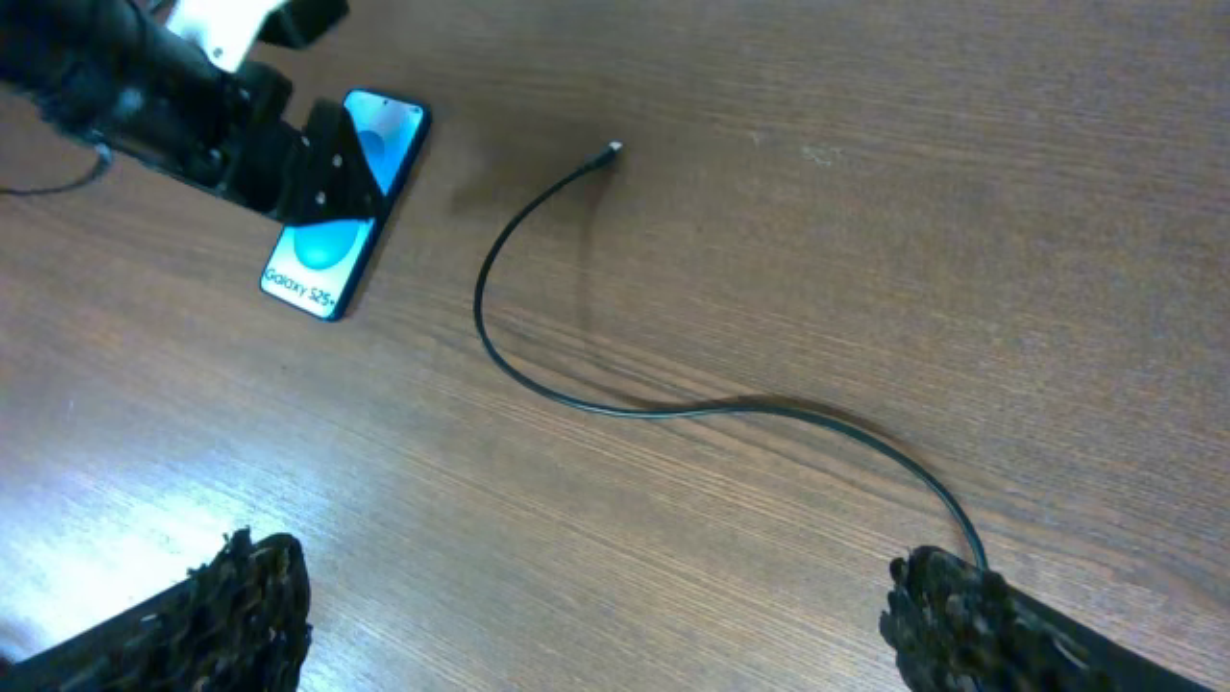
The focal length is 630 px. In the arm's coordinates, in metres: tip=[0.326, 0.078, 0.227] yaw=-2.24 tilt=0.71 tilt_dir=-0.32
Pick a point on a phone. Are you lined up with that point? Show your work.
Phone: pixel (321, 250)
Where the gripper would land, going straight down: (741, 514)
Error right in the image ≈ -0.269 m
Error up in the image ≈ 0.167 m
Image right, in the arm's axes = (cos(yaw), sin(yaw)) = (cos(-2.24), sin(-2.24)) = (-0.620, -0.784)
Image up, in the arm's axes = (-sin(yaw), cos(yaw)) = (0.784, -0.620)
Move = error right * image right + error up * image up = -0.269 * (-0.620, -0.784) + 0.167 * (0.784, -0.620) = (0.298, 0.107) m
Goal = tip + move = (0.326, 0.078) + (0.298, 0.107) = (0.624, 0.185) m
Length of the move = sqrt(0.298^2 + 0.107^2) = 0.317 m
Lined up (within 0.02 m)? 0.317 >= 0.02, so no
